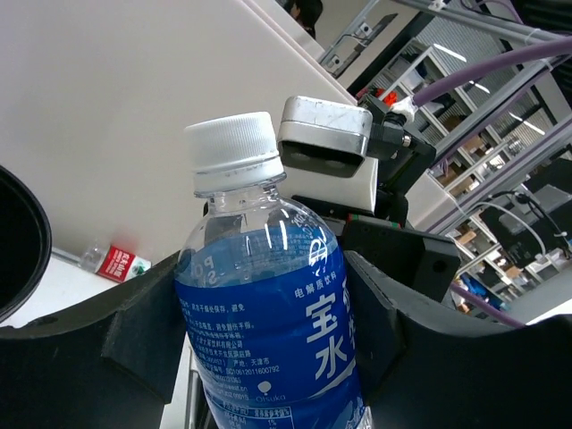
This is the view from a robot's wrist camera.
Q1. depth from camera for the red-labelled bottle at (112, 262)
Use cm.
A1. 66.8

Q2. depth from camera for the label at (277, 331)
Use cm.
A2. 9.3

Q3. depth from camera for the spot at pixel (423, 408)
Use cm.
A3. 6.4

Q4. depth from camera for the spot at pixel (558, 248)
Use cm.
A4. 61.1

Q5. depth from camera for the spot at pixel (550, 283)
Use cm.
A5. 394.8

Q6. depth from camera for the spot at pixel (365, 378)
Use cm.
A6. 9.0

